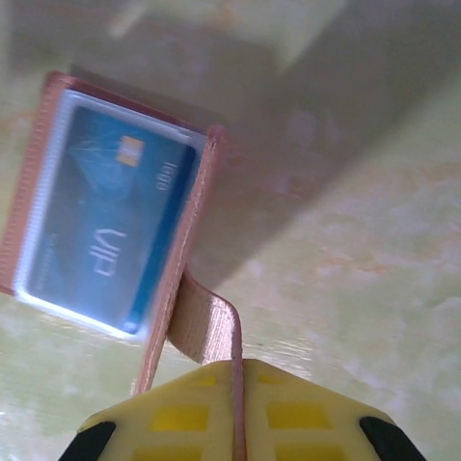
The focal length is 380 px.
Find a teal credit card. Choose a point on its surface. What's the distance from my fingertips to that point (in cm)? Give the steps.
Where the fingertips would meet: pixel (237, 379), depth ~ 9.3 cm
Teal credit card: pixel (119, 173), depth ~ 15.5 cm
Ahead = object depth - fingertip depth = 15.5 - 9.3 = 6.2 cm
Right of the fingertips ~ -4.8 cm
Down from the fingertips ~ -6.1 cm
Straight-line distance = sqrt(ahead**2 + right**2 + down**2) = sqrt(6.2**2 + (-4.8)**2 + (-6.1)**2) = 9.9 cm
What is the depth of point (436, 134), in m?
0.162
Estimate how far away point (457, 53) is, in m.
0.156
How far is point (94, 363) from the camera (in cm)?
18.8
